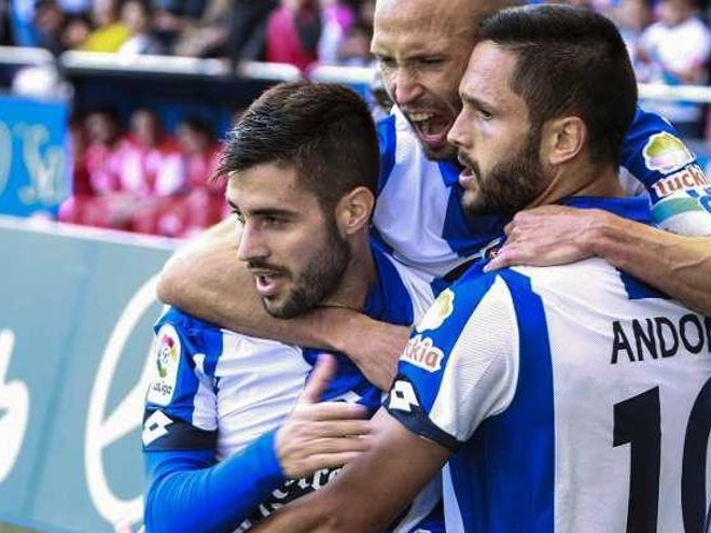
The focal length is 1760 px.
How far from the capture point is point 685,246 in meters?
3.44

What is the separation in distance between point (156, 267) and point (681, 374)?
3591 mm

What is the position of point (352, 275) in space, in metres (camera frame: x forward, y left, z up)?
(3.76, 0.01, -0.02)

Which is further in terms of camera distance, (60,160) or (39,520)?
(60,160)

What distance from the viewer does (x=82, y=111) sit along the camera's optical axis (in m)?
14.3

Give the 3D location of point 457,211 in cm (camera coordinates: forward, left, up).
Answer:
(386, -22, 12)

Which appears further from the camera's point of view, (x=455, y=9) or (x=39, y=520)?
(x=39, y=520)

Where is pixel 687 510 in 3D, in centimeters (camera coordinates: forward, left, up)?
(348, -66, -49)

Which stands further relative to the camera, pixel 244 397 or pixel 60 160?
pixel 60 160

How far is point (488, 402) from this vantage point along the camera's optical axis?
322cm

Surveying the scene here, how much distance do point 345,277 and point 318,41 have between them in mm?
10946

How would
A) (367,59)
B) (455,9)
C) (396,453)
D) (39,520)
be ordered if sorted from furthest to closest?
(367,59)
(39,520)
(455,9)
(396,453)

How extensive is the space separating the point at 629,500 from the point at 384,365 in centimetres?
58

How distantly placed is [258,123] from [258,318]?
0.43 metres

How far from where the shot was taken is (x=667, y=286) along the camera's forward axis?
3359 millimetres

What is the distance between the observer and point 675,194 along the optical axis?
12.2ft

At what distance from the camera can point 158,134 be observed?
13.7 meters

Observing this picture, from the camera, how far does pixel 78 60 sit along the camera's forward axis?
15.4 m

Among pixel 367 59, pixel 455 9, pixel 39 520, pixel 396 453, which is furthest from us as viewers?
pixel 367 59

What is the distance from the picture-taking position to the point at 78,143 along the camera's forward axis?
14.1m

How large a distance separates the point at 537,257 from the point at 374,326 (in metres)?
0.51

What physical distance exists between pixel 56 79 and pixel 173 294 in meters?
12.4

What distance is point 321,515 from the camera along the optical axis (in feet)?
10.9
